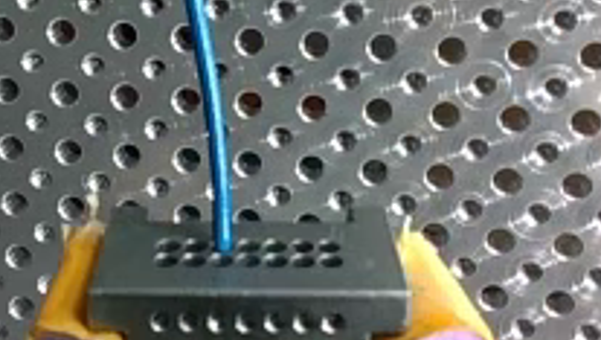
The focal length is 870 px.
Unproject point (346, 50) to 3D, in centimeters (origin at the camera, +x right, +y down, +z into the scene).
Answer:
(1.4, -3.6, 26.4)

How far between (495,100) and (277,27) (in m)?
0.069

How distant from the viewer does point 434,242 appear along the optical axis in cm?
28.9

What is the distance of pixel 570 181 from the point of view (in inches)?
10.89

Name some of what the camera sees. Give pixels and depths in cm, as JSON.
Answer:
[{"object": "dark grey connector", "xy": [251, 300], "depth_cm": 11.1}]

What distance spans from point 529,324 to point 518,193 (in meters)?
0.048

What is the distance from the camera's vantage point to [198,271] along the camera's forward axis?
114 mm

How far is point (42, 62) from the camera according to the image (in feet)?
0.896

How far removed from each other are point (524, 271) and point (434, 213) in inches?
1.40

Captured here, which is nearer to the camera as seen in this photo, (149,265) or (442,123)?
(149,265)

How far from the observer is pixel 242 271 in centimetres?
11.4

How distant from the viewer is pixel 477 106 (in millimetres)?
267

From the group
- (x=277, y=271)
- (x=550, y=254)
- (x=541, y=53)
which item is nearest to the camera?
(x=277, y=271)

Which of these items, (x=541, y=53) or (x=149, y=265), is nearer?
(x=149, y=265)

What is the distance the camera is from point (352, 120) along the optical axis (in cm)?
27.2

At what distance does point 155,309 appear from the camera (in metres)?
0.111

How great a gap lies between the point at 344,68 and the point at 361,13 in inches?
0.68

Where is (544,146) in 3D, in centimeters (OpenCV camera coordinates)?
(7.4, -0.7, 27.3)
